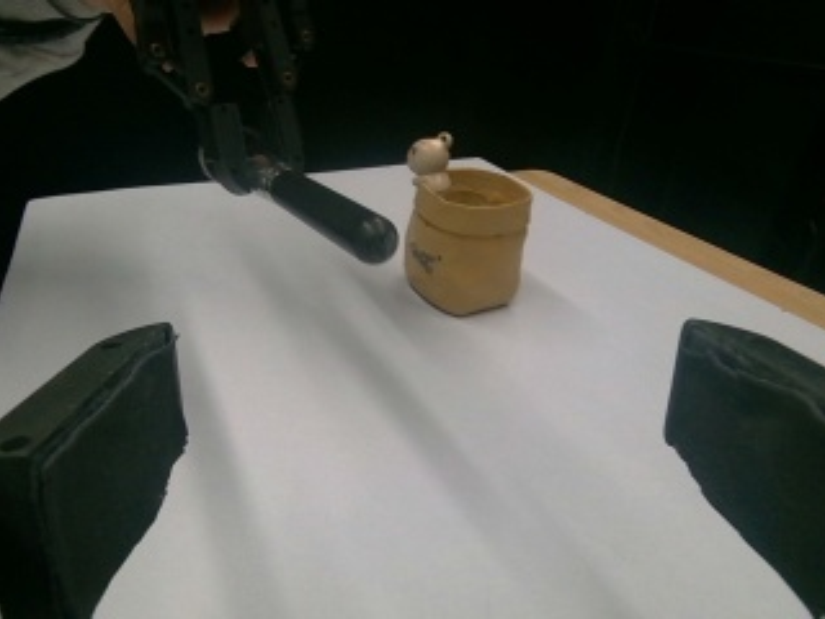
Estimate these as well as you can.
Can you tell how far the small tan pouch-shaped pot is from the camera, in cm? 34.3 centimeters.
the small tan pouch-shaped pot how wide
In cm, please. 7.6 centimeters.
